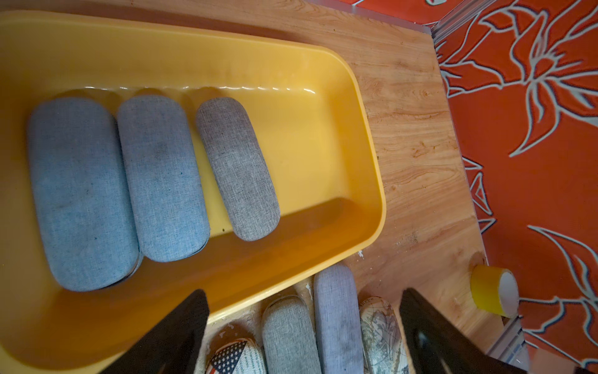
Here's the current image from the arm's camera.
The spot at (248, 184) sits 0.237 meters from the camera.
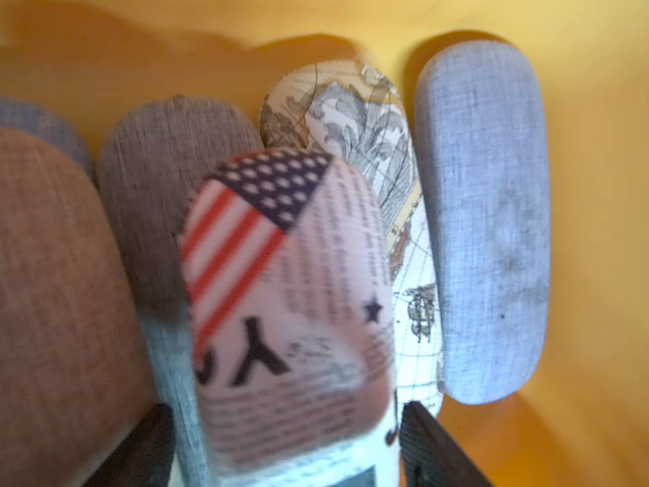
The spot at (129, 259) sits 0.099 meters from the camera.
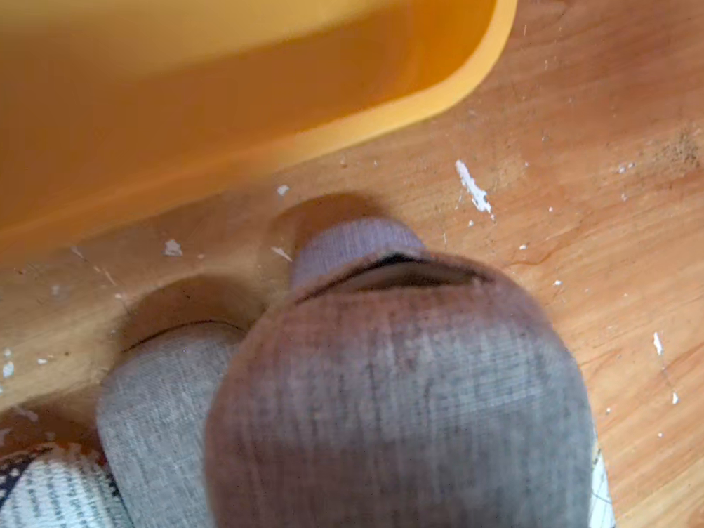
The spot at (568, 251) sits 0.241 meters from the camera.
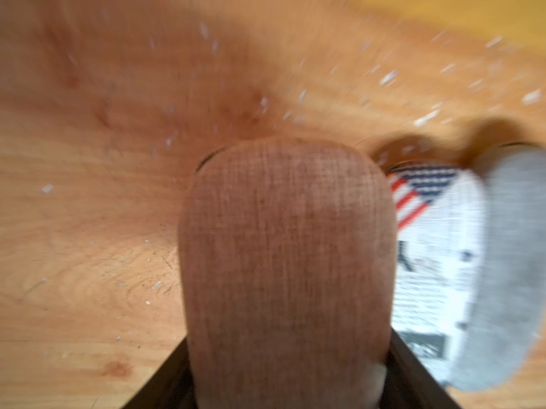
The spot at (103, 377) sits 0.155 meters from the camera.
